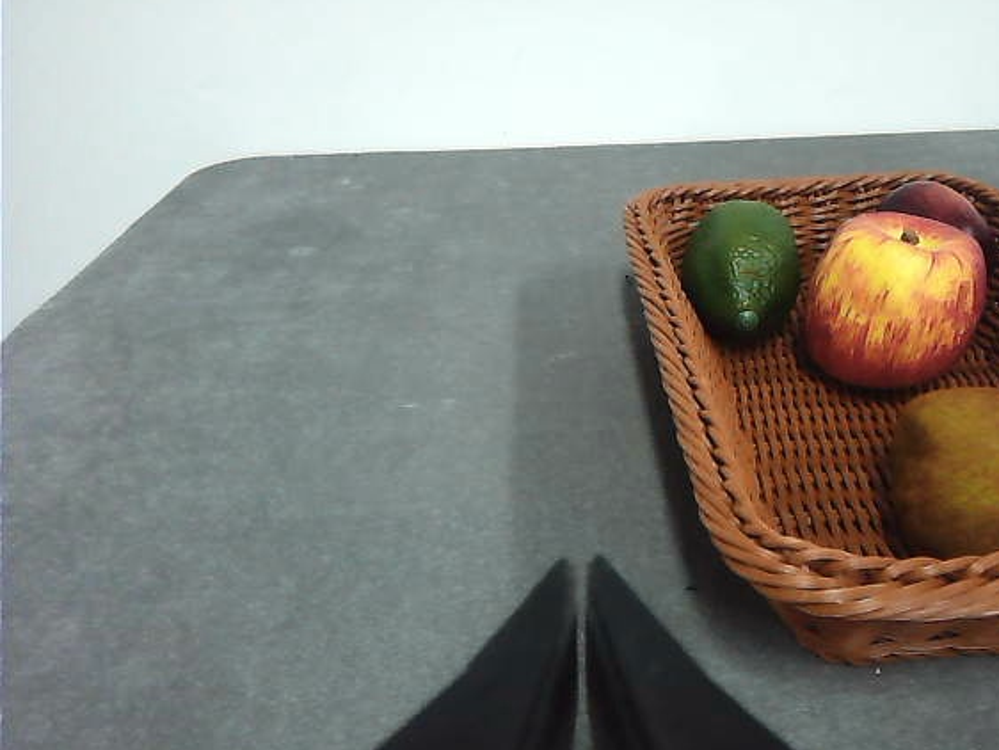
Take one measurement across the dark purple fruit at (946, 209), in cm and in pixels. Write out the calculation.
Physical span ≈ 4.6 cm
Opposite edges: (895, 190), (991, 227)
Apparent span = sqrt((991 - 895)^2 + (227 - 190)^2) = 103 px
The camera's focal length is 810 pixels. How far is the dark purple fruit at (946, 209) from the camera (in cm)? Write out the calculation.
Distance from the camera = focal length * physical span / apparent span = 810 * 4.6 / 103 = 36.2 cm
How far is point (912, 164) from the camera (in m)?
0.636
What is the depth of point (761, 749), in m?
0.074
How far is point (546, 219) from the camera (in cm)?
55.8
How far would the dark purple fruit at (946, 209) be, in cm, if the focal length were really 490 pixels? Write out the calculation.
Distance from the camera = focal length * physical span / apparent span = 490 * 4.6 / 103 = 21.9 cm
